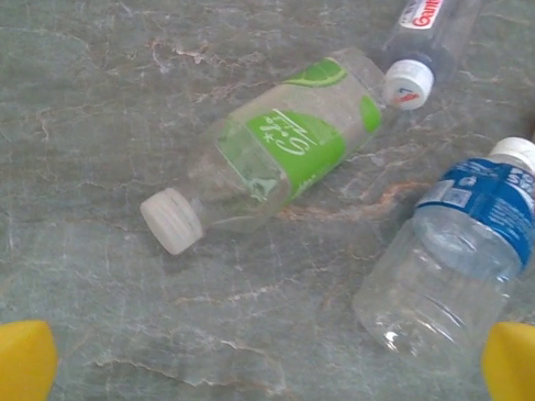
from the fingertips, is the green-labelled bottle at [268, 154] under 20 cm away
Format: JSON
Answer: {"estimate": true}
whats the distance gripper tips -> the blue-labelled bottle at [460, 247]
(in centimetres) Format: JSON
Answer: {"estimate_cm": 16.8}
